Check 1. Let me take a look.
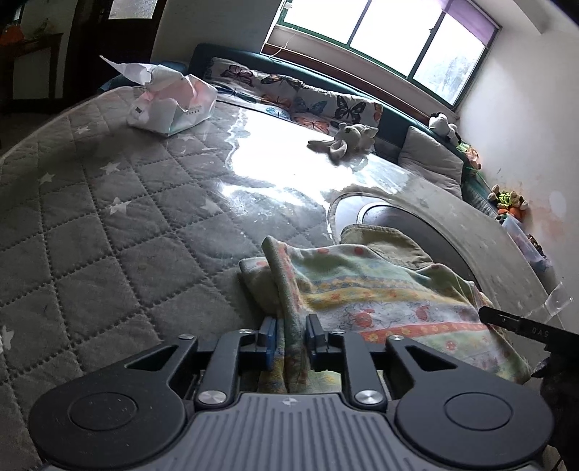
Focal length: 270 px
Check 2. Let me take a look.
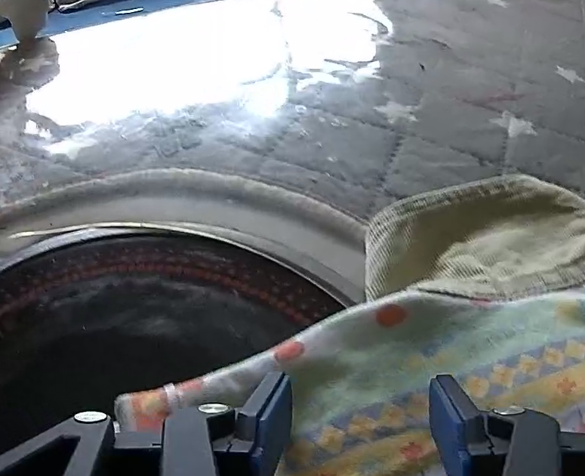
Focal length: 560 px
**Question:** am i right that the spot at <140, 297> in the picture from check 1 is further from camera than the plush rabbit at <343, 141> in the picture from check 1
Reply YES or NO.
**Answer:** NO

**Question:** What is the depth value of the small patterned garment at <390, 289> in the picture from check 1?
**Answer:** The small patterned garment at <390, 289> in the picture from check 1 sits about 8.3 inches away.

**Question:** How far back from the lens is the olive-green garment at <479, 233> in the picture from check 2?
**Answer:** About 9.0 inches.

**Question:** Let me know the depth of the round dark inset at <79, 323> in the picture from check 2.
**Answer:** Maybe 8.3 inches.

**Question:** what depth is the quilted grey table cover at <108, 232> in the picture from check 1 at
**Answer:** Around 6.9 inches.

